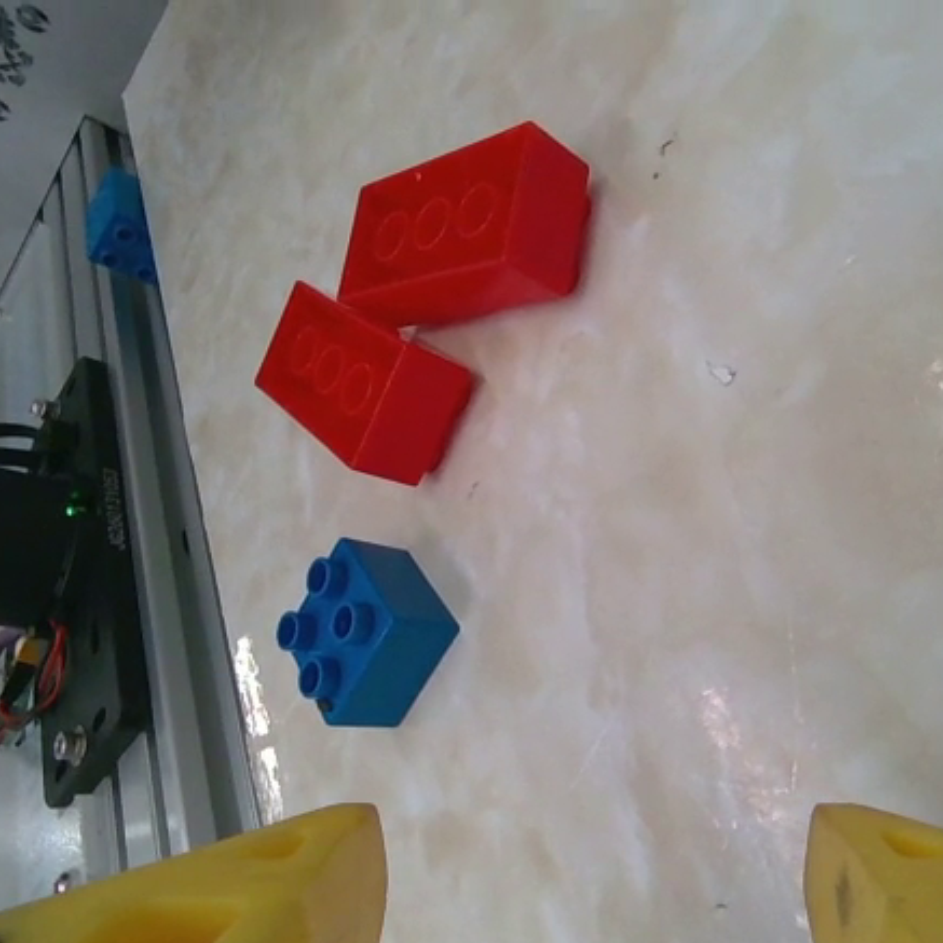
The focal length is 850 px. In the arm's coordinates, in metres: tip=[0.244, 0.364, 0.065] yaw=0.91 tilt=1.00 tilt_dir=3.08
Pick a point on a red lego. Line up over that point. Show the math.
Red lego: at (473, 231)
Where the gripper would land: (819, 832)
Error right in the picture ≈ -0.057 m
Error up in the picture ≈ 0.123 m
Picture right, in the arm's axes = (cos(yaw), sin(yaw)) = (cos(0.91), sin(0.91)) = (0.614, 0.790)
Picture up, in the arm's axes = (-sin(yaw), cos(yaw)) = (-0.790, 0.614)
Move = error right × picture right + error up × picture up = -0.057 × (0.614, 0.790) + 0.123 × (-0.790, 0.614) = (-0.132, 0.030) m
Target = tip + move = (0.244, 0.364) + (-0.132, 0.030) = (0.112, 0.394) m
Length of the move = √((-0.132)² + 0.030²) = 0.135 m
Lined up to begin with (within 0.02 m)? 0.135 ≥ 0.02, so no
